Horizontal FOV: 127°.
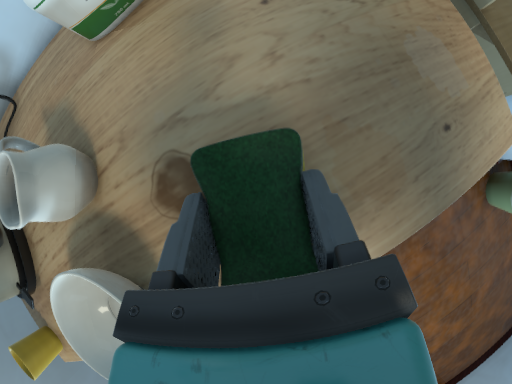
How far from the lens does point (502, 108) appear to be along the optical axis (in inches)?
5.70

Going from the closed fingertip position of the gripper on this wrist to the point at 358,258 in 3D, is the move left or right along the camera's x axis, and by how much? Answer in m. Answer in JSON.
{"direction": "right", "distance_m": 0.032}

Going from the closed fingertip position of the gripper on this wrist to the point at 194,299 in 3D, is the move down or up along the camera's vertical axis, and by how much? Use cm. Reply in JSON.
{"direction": "down", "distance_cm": 2.5}

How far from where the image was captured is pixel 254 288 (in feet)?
0.209

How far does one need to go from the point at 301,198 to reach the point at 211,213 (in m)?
0.048

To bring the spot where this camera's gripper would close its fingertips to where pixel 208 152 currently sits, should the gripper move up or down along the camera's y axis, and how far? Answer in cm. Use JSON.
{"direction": "up", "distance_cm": 3.0}

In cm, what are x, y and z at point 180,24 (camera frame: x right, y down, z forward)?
(-7.2, -16.0, 17.2)

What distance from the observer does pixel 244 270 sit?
4.98 inches

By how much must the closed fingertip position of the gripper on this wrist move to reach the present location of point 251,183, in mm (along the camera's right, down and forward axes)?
(-3, -13, -10)

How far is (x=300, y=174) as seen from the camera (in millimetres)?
117

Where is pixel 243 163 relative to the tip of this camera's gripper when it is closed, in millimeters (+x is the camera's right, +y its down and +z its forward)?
(-8, -24, -11)

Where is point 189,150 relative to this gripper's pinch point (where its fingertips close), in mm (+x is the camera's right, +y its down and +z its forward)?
(-57, -44, 55)

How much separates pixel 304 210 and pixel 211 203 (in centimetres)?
4.9

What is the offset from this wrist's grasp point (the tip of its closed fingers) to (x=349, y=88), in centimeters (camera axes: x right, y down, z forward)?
(7.6, -9.4, 3.6)

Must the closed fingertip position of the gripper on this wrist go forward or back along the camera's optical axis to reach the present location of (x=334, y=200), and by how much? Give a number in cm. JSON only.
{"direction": "back", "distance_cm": 3.7}

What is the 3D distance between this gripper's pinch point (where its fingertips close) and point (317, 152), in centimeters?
7.7

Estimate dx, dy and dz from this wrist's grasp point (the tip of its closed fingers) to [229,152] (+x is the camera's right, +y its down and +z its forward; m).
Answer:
(-0.015, -0.030, -0.011)

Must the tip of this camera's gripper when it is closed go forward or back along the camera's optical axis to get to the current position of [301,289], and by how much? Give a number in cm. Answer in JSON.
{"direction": "back", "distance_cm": 7.1}

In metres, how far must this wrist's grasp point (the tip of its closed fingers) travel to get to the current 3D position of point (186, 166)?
0.087

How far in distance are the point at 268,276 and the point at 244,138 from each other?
0.078 m
